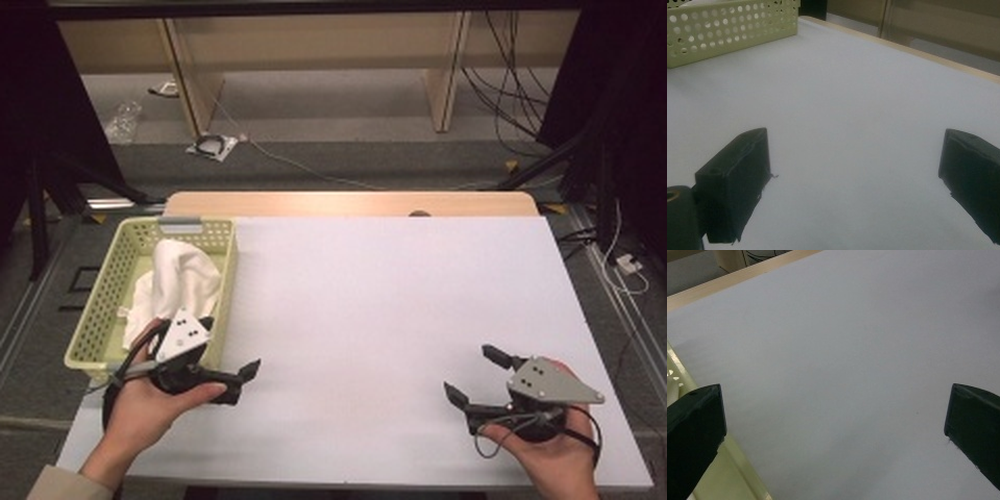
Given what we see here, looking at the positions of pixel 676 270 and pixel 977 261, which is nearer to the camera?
pixel 977 261

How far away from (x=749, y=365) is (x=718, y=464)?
0.383 ft

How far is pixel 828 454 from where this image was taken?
0.192 metres

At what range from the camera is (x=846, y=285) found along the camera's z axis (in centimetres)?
37.6

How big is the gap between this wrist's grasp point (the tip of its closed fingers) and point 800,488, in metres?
0.105

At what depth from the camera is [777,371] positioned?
9.97 inches

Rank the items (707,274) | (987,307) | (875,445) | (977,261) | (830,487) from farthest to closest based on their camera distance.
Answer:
(707,274), (977,261), (987,307), (875,445), (830,487)

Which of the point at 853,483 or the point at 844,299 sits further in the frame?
the point at 844,299

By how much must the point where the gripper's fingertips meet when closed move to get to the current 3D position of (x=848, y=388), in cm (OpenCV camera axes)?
(1.4, 0.6, 12.4)

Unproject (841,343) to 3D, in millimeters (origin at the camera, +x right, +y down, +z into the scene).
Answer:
(9, -40, 284)

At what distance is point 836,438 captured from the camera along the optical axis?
0.661ft

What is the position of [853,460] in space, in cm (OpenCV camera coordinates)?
(1.7, 7.1, 18.9)

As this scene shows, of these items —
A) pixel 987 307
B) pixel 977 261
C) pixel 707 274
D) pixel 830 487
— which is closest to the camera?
pixel 830 487

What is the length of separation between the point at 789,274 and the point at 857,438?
0.330 metres

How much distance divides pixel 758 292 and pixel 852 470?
1.036 ft

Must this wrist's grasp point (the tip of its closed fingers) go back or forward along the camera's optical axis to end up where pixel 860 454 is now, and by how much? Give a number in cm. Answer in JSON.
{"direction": "forward", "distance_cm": 7.9}

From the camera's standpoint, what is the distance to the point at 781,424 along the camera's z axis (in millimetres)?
210

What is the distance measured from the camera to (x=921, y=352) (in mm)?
270

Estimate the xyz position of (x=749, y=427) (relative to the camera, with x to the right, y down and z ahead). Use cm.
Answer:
(-7.9, 5.0, 20.7)

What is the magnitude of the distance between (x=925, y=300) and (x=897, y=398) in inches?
7.21

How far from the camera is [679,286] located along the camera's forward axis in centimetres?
178.5

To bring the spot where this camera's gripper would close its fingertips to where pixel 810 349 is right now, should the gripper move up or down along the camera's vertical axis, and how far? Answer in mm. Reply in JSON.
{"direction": "up", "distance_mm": 39}

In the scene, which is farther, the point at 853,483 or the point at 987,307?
the point at 987,307

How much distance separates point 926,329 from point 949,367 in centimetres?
6.3

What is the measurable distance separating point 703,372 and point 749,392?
6.8 centimetres

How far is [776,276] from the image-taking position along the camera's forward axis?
402mm

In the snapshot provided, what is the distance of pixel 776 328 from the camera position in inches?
11.97
